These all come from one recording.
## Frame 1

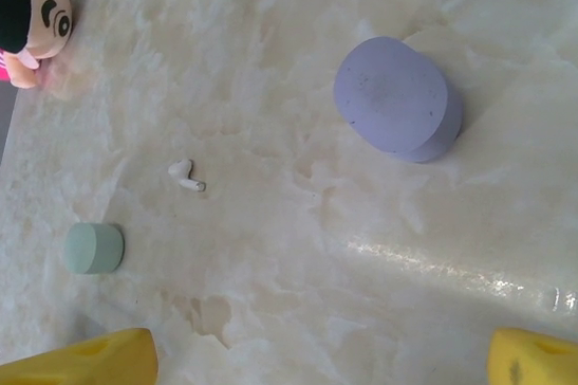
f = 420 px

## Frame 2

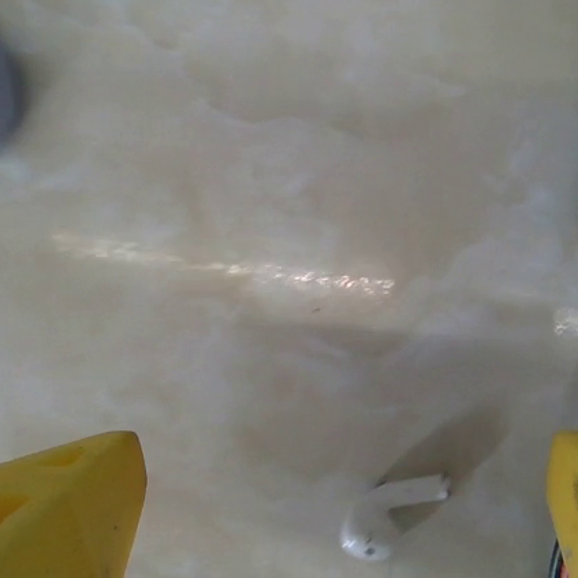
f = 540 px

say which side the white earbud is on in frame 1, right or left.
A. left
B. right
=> A.
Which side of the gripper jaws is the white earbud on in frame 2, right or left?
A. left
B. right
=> B.
